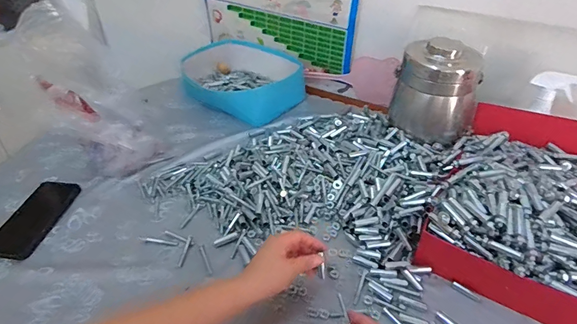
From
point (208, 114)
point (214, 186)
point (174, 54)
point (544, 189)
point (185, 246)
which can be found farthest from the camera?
point (174, 54)

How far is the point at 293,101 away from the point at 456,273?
554 mm

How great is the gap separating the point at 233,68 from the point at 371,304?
794mm

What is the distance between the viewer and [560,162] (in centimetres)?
68.5

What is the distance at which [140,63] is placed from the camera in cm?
131.2

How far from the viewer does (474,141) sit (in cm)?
74.3

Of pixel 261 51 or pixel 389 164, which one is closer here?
pixel 389 164

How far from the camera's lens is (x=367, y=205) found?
65.6cm

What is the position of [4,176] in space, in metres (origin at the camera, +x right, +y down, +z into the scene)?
(-0.563, 0.029, 0.774)

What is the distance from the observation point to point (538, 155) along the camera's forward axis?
2.316 ft

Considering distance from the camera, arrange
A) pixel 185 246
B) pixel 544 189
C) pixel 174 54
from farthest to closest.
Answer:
pixel 174 54 > pixel 185 246 > pixel 544 189

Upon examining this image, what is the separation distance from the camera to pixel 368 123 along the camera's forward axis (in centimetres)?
85.1

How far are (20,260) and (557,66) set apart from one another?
1.078 metres

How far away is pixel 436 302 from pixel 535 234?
16.2 cm

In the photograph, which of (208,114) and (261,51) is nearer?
(208,114)

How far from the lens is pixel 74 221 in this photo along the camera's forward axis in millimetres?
671

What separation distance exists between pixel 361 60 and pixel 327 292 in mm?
632

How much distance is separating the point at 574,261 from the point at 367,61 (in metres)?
0.648

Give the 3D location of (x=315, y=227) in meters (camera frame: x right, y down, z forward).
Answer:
(0.048, 0.113, 0.669)

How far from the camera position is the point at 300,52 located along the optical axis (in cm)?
104.8

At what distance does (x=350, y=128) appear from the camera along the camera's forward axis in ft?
2.692

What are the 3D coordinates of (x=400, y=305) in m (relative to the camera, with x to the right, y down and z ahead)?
(0.159, 0.203, 0.545)

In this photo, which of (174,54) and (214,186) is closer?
(214,186)
